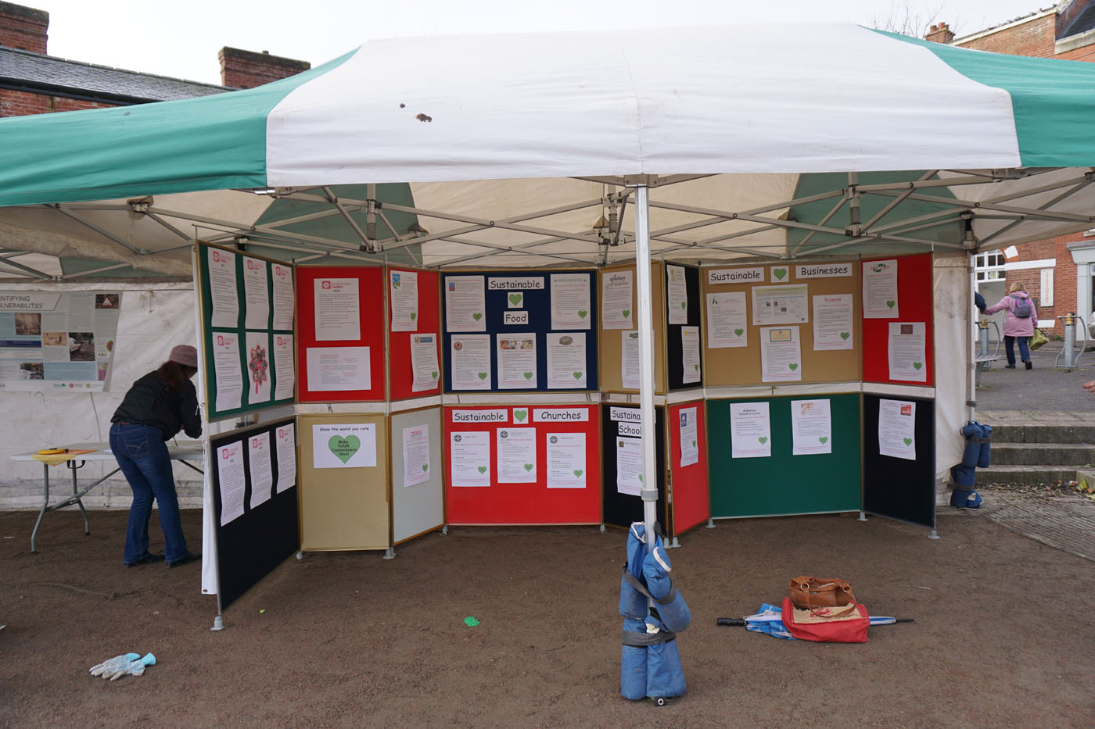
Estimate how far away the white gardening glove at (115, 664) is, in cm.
320.1
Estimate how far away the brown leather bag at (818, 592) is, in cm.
342.6
